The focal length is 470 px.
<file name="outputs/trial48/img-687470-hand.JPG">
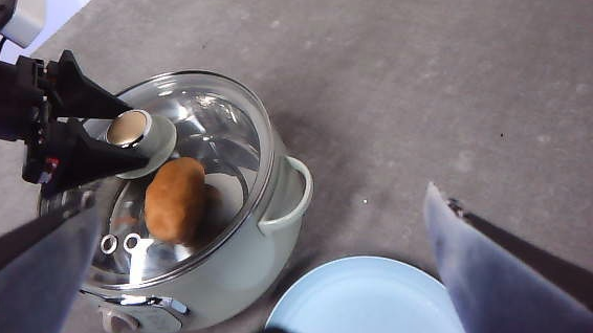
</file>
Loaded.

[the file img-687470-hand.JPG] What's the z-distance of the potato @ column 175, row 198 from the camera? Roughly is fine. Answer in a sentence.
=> The estimated depth of the potato @ column 175, row 198 from the camera is 0.47 m.
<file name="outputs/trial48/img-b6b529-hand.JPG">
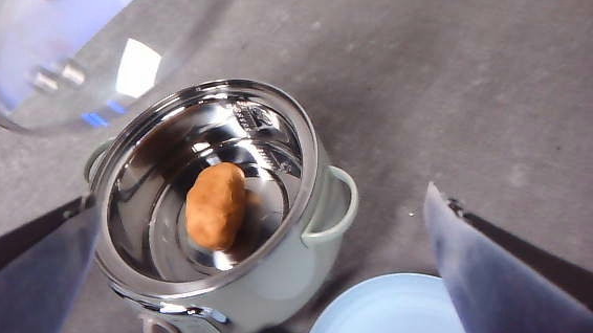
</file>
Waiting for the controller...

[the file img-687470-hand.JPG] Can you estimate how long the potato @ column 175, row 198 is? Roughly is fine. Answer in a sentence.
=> The estimate for the length of the potato @ column 175, row 198 is 0.09 m.
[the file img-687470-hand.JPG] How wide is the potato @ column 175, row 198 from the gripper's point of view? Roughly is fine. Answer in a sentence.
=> In reality, the potato @ column 175, row 198 is 0.06 m wide.
